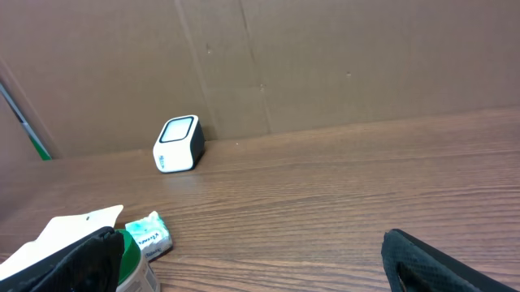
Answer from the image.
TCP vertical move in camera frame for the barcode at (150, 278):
down
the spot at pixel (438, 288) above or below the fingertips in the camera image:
below
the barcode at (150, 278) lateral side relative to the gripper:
left
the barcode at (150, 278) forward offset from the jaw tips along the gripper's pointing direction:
0.129 meters
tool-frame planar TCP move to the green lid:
left 0.128 meters and down 0.142 meters
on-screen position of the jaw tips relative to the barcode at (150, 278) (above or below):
above
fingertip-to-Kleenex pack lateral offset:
left 0.159 meters
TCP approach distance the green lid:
0.118 meters
